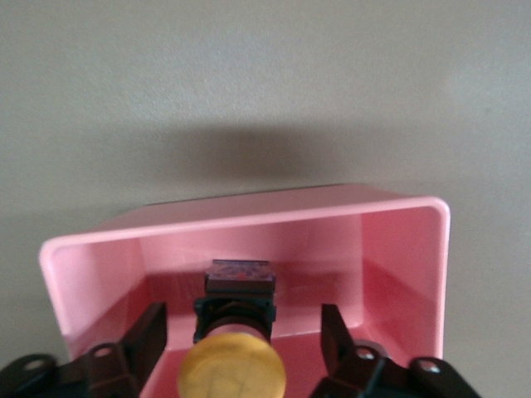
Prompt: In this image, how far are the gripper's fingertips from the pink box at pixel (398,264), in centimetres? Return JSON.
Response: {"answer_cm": 8.1}

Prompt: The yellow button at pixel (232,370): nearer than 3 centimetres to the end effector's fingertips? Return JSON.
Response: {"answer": false}

